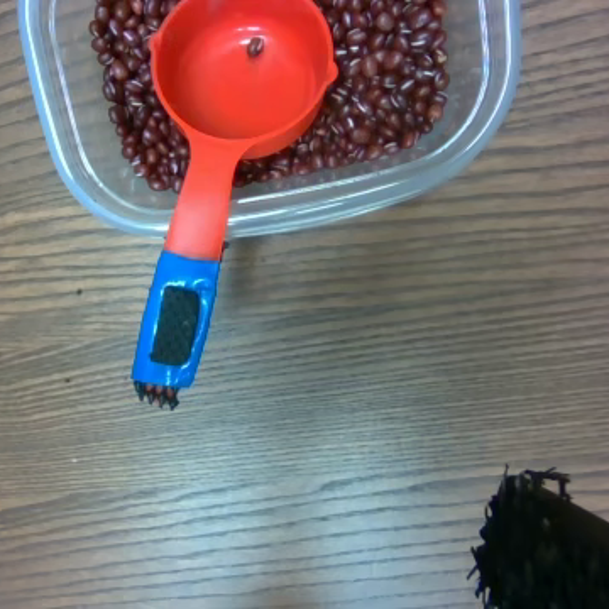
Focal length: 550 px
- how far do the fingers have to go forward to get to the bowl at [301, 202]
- 4.6 inches
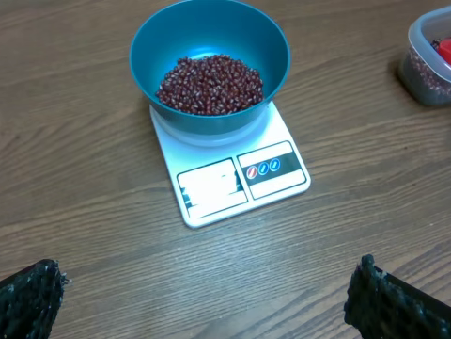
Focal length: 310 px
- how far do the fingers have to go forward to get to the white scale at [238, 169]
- 9.7 inches
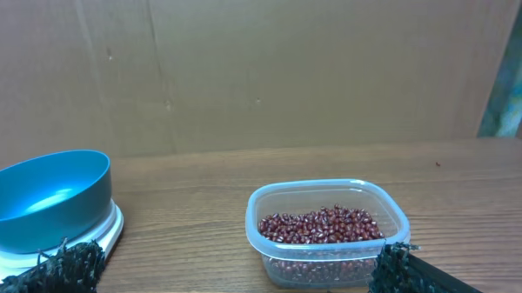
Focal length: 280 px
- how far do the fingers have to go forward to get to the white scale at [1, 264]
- 6.6 inches
